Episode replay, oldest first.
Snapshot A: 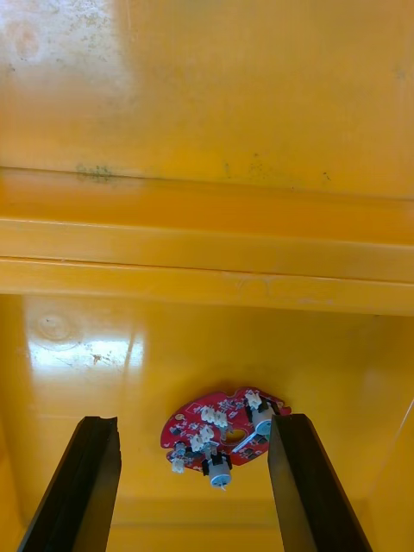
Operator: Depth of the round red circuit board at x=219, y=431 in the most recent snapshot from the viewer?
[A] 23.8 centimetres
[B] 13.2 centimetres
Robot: A
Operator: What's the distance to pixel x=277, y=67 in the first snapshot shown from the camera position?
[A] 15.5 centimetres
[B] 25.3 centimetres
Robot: A
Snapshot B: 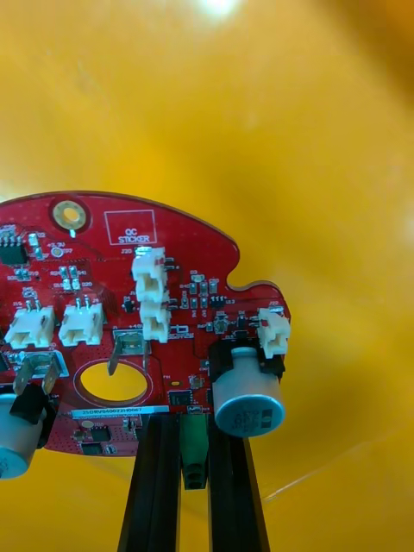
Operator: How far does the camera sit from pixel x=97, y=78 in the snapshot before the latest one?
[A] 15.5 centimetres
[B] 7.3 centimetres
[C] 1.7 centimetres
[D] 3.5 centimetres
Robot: A
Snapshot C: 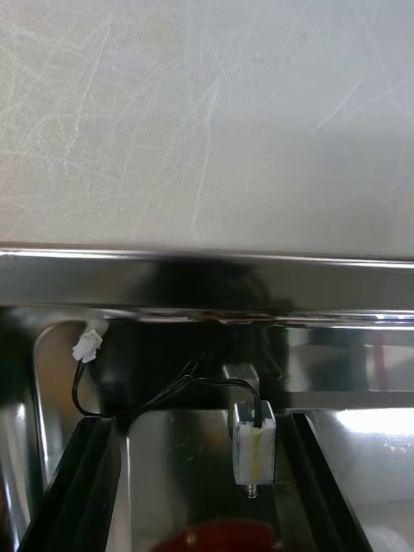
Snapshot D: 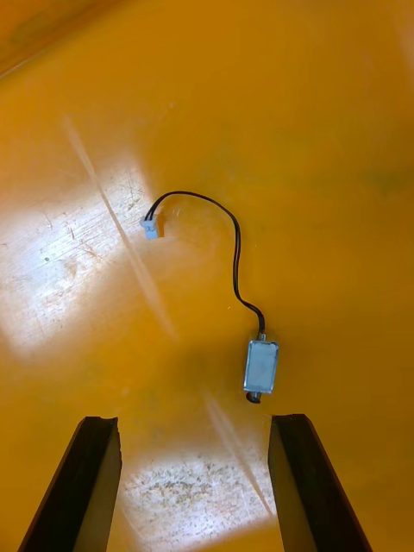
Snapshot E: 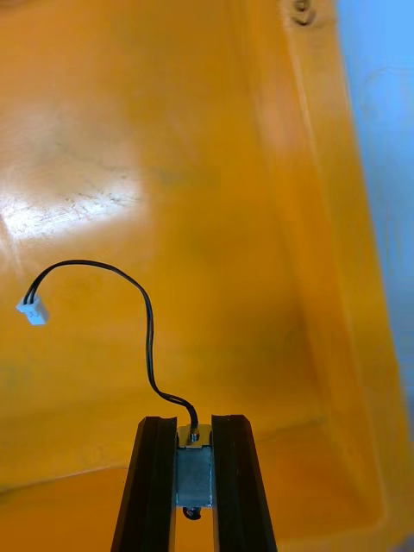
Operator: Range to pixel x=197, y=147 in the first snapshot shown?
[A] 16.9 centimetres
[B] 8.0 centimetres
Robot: A
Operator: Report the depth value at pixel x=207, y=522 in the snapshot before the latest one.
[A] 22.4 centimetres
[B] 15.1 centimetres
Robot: B
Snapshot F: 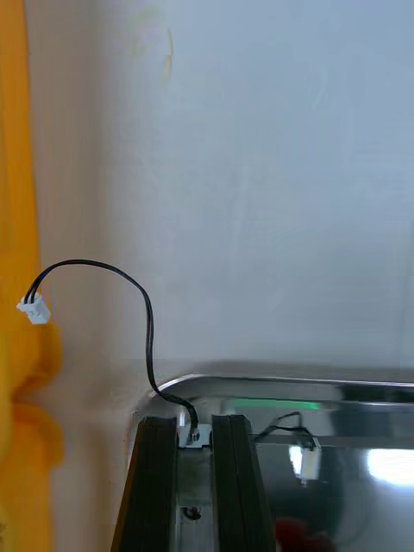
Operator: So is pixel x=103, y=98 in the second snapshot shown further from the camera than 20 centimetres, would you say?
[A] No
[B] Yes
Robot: A
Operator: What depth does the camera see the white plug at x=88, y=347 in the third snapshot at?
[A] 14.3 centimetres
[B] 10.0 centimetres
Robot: B
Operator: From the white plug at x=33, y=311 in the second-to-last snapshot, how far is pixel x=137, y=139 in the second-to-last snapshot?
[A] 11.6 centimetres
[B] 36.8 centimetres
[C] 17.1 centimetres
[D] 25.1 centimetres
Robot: A
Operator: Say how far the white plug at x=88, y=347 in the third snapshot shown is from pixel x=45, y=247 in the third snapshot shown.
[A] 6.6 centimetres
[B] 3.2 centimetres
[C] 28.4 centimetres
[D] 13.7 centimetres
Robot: B
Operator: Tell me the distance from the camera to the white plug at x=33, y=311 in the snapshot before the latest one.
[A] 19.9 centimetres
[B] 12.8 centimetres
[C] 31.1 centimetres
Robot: A
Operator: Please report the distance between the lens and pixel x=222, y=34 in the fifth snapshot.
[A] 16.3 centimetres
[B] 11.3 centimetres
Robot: A
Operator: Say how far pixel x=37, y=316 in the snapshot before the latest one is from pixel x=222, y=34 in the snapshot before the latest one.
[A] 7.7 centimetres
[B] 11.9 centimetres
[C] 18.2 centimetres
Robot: C
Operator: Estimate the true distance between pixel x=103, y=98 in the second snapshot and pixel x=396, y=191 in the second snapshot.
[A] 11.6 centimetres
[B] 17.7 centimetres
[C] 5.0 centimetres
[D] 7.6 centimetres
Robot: A
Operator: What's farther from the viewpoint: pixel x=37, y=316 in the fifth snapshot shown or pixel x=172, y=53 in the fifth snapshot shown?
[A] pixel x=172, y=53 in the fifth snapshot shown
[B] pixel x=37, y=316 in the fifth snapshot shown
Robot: B
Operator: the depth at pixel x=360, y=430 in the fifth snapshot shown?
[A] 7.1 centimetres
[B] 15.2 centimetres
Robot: B
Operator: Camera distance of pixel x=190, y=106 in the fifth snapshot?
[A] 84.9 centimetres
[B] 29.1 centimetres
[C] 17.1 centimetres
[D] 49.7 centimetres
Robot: C
